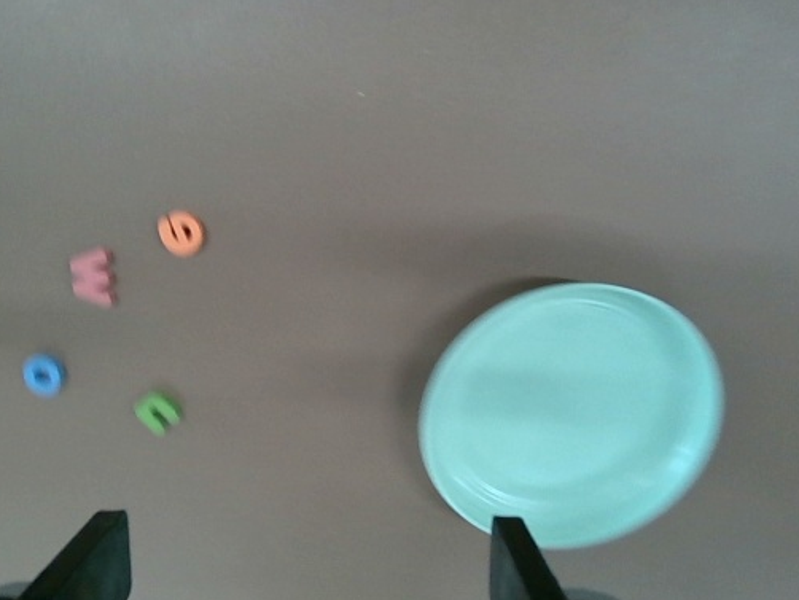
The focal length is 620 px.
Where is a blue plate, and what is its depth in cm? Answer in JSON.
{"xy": [572, 412], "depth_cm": 43.1}
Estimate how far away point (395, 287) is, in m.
0.404
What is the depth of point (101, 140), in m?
0.373
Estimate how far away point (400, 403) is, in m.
0.430
